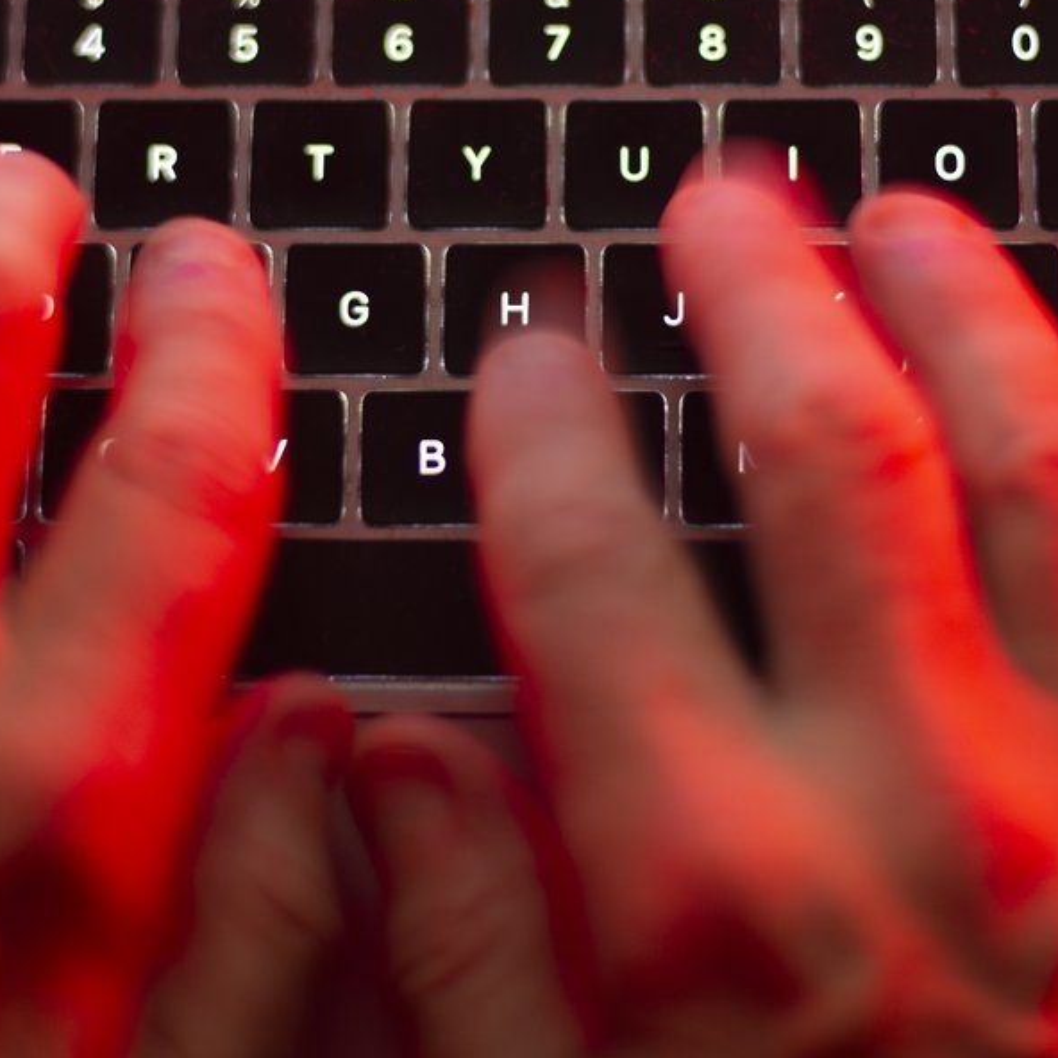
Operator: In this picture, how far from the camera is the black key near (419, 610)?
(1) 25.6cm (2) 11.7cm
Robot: (1)
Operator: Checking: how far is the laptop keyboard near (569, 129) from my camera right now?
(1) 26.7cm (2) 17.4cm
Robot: (1)
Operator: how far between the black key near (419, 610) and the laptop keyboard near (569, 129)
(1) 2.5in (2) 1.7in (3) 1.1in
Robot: (1)
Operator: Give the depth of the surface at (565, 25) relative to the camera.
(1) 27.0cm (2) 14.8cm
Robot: (1)
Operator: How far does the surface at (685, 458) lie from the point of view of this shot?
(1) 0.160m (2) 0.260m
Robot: (2)
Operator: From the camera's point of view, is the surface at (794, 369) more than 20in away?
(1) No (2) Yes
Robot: (1)
